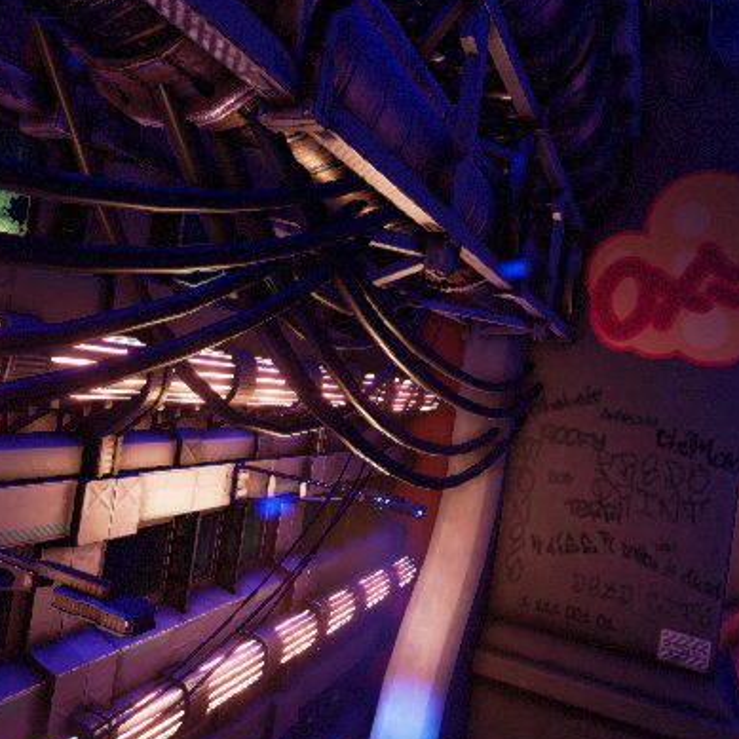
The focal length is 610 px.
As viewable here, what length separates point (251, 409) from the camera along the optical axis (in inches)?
405

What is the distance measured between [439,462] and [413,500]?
130 cm

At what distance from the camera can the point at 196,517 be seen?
31.1 ft

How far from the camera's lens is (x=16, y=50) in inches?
241

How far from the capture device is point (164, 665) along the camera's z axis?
9.01m

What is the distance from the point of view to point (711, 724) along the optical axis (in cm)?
1075

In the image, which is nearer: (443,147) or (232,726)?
(443,147)

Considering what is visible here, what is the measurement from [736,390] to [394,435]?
8097 millimetres

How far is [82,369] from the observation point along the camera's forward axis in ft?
9.77

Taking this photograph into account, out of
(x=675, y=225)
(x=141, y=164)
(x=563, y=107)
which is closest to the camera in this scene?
(x=141, y=164)

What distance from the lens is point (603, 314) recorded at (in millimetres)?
12777

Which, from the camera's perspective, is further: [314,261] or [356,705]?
[356,705]

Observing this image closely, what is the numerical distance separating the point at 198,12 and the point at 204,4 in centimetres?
5

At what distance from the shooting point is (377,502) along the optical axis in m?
8.68

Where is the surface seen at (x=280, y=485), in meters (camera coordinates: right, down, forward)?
(-1.56, 2.08, 11.08)

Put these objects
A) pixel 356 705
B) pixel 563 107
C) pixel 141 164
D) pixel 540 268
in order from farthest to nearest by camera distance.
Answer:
pixel 356 705
pixel 540 268
pixel 563 107
pixel 141 164

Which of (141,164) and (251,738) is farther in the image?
(251,738)

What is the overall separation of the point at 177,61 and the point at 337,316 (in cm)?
975

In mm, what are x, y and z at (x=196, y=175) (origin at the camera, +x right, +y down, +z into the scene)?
(-1032, -1179, 3782)

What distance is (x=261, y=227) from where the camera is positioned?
15.3ft

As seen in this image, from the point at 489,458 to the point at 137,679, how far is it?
6.39m

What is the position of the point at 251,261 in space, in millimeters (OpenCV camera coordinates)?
(-681, -642, 3661)

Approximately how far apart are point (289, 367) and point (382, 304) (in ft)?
5.40
